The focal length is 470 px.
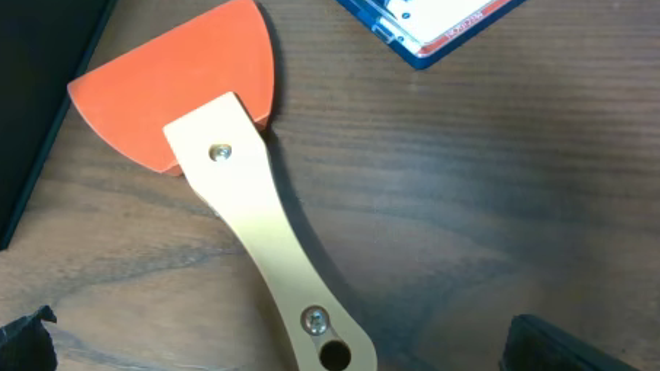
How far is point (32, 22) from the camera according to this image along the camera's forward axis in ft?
0.634

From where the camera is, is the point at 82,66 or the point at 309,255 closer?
the point at 309,255

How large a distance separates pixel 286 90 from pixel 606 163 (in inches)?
5.16

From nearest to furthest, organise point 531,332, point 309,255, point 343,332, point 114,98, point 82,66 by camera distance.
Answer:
point 531,332 < point 343,332 < point 309,255 < point 114,98 < point 82,66

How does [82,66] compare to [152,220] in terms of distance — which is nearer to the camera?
[152,220]

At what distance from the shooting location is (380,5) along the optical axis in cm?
22.7

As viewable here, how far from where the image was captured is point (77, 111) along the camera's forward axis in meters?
0.219

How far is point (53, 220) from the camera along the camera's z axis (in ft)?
0.638

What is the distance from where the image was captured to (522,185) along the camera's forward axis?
19.0cm

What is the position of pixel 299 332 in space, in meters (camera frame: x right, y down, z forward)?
(-0.010, 0.049, 0.157)

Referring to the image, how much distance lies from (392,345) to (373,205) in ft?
0.172

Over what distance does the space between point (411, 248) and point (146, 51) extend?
15.0cm

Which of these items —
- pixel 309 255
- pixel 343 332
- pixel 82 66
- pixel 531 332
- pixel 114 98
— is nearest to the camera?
pixel 531 332

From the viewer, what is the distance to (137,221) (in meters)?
0.192

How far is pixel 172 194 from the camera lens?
19.6 centimetres

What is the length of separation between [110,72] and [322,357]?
0.160 m

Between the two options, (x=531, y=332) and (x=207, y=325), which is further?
(x=207, y=325)

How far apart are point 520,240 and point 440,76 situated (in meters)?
0.078

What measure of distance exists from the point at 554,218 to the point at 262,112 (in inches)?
4.67

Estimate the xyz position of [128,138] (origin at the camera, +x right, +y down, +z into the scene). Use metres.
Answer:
(-0.087, -0.020, 0.195)

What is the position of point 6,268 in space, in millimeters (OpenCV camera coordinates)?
(-138, 36, 186)

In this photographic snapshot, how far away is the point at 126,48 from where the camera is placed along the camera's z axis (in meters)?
0.233

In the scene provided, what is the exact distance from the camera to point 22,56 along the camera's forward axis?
0.623 ft
